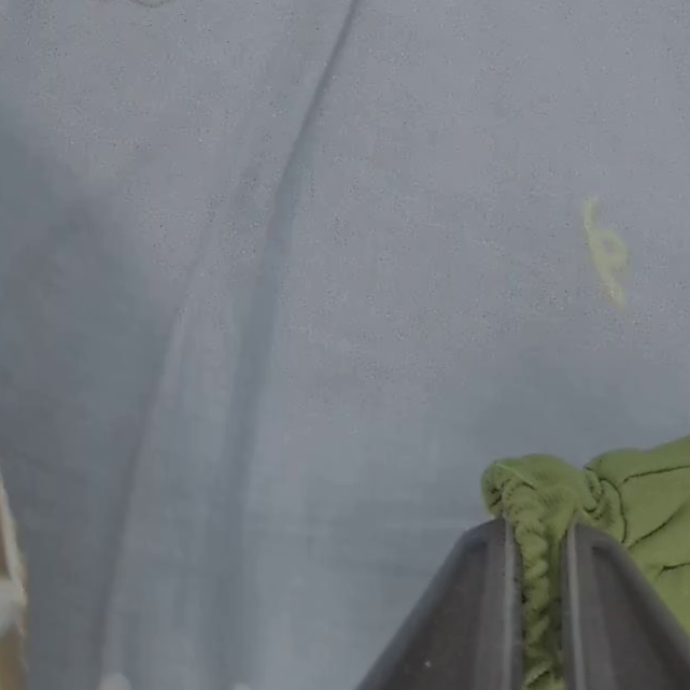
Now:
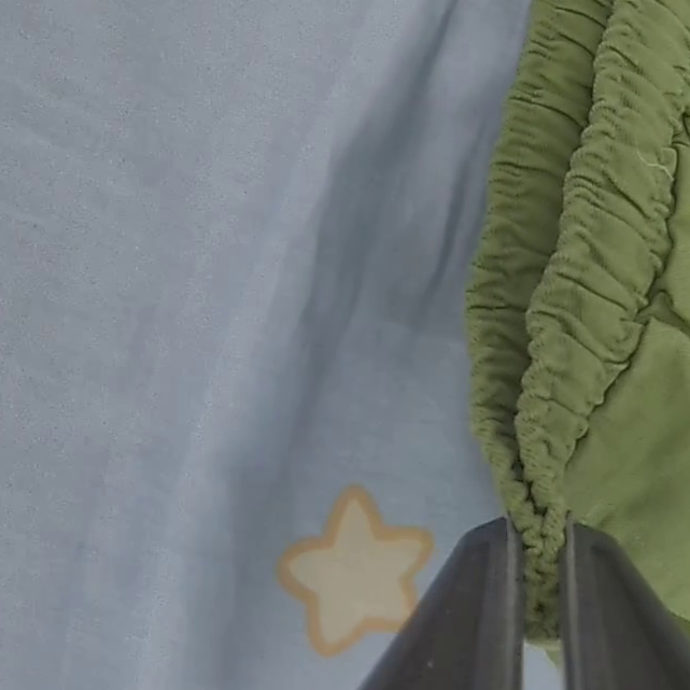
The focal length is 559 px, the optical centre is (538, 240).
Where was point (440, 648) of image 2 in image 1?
on the gripper
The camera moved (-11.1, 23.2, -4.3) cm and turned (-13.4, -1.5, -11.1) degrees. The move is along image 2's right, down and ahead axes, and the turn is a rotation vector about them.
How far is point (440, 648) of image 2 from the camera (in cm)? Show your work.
In image 1: it moves with the camera, so can't triangulate
Estimated depth ~ 5.8 cm
